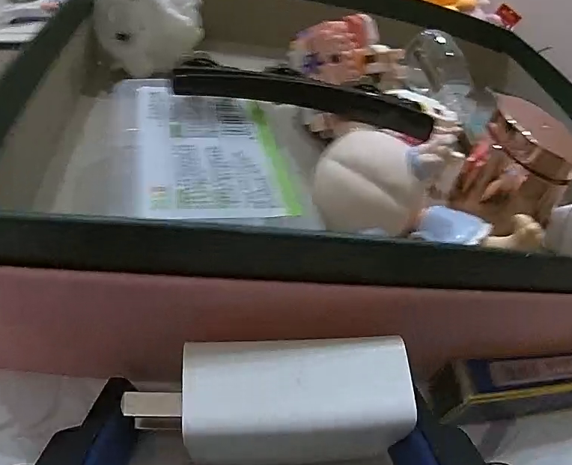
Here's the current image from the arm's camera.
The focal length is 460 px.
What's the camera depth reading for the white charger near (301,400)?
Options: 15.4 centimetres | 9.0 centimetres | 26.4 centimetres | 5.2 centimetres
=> 9.0 centimetres
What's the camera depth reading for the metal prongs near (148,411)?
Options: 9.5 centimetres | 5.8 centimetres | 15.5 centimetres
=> 9.5 centimetres
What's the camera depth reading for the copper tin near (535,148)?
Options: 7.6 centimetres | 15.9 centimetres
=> 15.9 centimetres
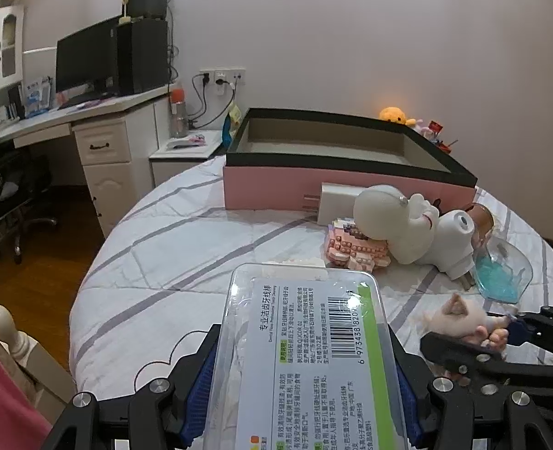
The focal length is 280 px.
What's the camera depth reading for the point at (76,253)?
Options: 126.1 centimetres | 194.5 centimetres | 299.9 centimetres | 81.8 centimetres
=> 126.1 centimetres
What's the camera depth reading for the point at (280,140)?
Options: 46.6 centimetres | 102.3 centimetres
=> 46.6 centimetres
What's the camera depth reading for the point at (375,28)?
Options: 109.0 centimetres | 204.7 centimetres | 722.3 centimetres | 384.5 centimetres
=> 109.0 centimetres
